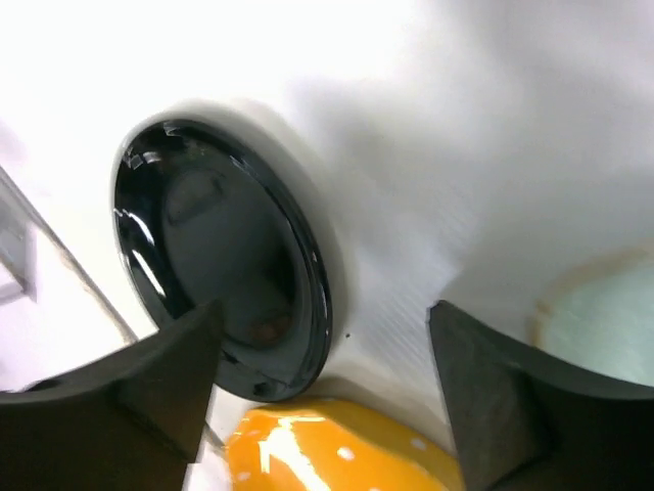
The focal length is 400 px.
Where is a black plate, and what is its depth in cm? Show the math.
Pixel: (220, 261)
Opposite edges: (158, 123), (289, 398)
Size in pixels = √((289 − 158)² + (398 − 123)²) = 305 px
Physical size ≈ 14.7 cm
Depth = focal length × physical size / size in pixels = 400 × 14.7 / 305 = 19.3 cm
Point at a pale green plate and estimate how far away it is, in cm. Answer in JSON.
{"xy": [603, 317], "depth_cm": 12.2}
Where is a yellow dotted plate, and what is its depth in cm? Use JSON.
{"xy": [337, 450], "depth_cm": 18.1}
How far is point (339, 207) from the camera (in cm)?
16.2
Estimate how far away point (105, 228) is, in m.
0.275
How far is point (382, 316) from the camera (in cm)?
17.0
